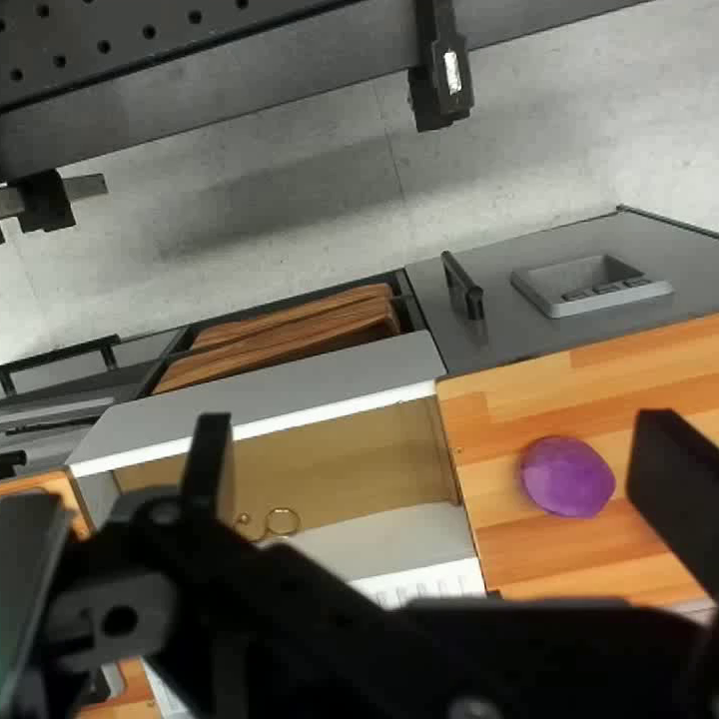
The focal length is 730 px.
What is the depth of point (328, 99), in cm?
108.1
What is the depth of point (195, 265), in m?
1.163
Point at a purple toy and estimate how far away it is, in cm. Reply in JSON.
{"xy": [568, 476], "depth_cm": 55.1}
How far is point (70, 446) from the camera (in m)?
0.733
